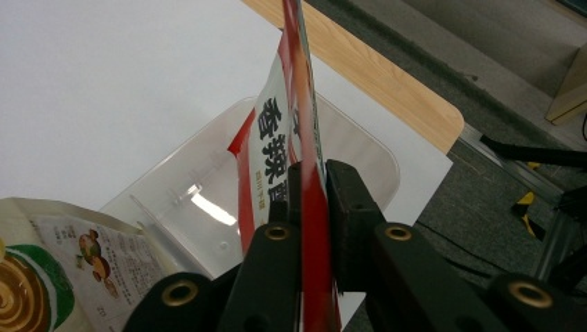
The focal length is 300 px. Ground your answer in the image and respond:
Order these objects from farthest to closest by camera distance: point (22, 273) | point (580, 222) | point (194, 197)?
point (580, 222) → point (194, 197) → point (22, 273)

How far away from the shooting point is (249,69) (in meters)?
0.338

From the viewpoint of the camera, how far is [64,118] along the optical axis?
0.283 metres

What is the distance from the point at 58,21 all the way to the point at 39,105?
11.3 centimetres

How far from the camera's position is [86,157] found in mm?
271

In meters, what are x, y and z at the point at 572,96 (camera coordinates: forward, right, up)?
(1.152, 1.076, 0.268)

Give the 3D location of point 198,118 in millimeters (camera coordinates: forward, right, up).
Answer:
(303, -95, 48)

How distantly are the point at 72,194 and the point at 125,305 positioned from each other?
15.3 centimetres

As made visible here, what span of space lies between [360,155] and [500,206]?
106.7 cm

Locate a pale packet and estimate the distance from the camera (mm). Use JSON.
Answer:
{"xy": [61, 267], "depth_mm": 125}

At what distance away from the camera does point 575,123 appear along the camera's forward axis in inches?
47.74

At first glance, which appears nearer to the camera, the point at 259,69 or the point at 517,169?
the point at 259,69

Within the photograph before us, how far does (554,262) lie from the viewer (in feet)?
3.109

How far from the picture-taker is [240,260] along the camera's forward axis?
0.825 ft

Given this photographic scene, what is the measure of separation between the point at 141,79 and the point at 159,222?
0.157 m

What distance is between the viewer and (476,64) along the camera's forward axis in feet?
4.236

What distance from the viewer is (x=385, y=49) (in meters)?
1.257

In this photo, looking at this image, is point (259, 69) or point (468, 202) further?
point (468, 202)
